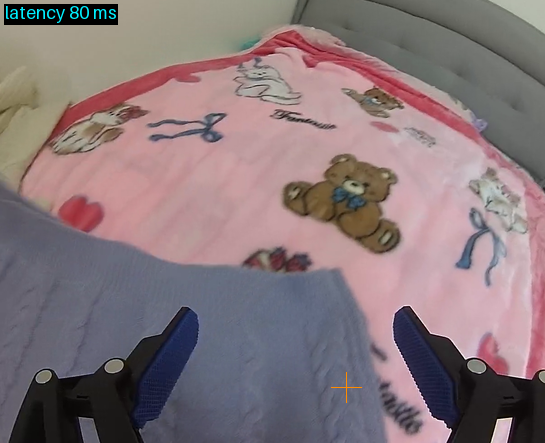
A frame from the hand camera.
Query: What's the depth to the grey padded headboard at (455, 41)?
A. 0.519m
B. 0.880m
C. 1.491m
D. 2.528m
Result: B. 0.880m
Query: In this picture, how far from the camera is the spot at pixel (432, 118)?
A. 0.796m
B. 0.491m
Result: A. 0.796m
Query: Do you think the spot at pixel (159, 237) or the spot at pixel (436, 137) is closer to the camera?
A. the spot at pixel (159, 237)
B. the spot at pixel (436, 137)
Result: A. the spot at pixel (159, 237)
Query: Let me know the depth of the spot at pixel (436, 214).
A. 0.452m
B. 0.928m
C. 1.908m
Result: A. 0.452m
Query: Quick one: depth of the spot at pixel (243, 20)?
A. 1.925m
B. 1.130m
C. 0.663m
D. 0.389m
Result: B. 1.130m
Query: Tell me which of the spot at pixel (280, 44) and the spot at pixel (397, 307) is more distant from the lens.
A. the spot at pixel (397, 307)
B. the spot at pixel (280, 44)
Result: B. the spot at pixel (280, 44)
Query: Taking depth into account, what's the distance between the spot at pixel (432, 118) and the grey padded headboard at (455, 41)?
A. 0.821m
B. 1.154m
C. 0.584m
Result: C. 0.584m
